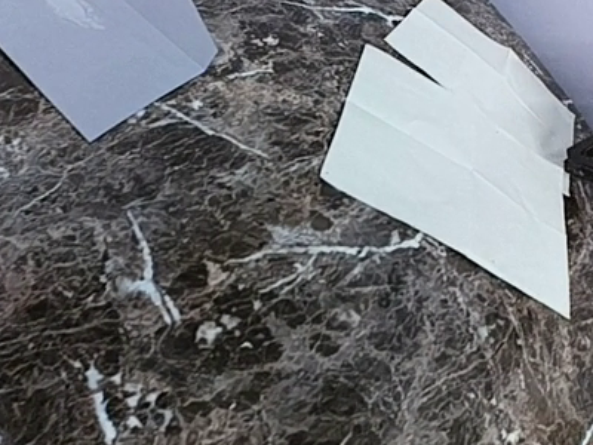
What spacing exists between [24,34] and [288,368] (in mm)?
282

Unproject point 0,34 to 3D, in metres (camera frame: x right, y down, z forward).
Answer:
(-0.205, -0.130, 0.296)

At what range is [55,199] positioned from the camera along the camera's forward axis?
266 millimetres

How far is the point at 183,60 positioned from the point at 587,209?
1.464 feet

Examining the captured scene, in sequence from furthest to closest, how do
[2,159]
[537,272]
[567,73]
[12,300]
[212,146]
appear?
1. [567,73]
2. [537,272]
3. [212,146]
4. [2,159]
5. [12,300]

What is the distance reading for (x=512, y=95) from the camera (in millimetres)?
548

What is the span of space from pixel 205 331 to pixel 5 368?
10.8cm

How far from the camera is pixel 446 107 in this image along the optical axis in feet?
1.543

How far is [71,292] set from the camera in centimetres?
24.6

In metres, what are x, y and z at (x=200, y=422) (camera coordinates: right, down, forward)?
(-0.049, 0.101, 0.242)

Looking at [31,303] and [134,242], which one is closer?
[31,303]

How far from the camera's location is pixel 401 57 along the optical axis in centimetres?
48.2

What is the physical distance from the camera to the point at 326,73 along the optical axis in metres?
0.418

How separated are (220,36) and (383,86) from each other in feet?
0.495

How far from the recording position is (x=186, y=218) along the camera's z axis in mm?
296

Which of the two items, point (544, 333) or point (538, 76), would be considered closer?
point (544, 333)

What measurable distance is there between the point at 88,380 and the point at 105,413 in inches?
0.72

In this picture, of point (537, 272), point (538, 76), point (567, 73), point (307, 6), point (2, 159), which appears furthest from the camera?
point (567, 73)

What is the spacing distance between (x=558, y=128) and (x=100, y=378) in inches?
22.49

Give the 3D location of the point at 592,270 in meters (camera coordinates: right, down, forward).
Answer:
(0.299, 0.049, 0.454)

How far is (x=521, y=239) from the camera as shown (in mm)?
421

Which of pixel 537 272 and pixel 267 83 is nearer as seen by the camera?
pixel 267 83

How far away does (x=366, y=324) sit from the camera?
31.3 centimetres
